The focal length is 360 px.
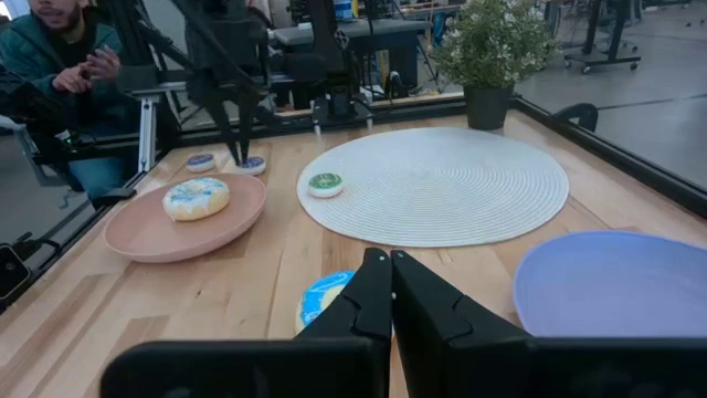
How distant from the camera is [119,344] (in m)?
0.30

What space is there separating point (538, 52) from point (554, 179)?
23.6 centimetres

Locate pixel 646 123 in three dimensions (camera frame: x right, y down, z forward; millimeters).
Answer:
(2076, -558, 2498)

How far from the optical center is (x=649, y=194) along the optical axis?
0.42 metres

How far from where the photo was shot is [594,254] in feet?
1.05

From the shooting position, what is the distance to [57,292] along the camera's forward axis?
372mm

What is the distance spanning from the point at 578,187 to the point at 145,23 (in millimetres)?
744

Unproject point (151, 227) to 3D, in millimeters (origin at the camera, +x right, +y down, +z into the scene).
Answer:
(-258, 32, 459)

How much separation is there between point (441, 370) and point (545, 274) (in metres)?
0.29

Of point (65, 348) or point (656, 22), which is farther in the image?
point (656, 22)

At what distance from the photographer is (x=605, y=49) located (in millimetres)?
3585

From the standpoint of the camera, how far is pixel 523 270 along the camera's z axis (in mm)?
299

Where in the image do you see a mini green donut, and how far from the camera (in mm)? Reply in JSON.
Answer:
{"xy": [325, 184], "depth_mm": 498}

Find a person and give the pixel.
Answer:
[54,50]

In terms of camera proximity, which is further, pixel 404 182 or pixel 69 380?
pixel 404 182

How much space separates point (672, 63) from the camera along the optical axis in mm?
3532

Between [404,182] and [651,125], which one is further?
[651,125]

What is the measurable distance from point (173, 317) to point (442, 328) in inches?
12.92

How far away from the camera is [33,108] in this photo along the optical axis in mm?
709
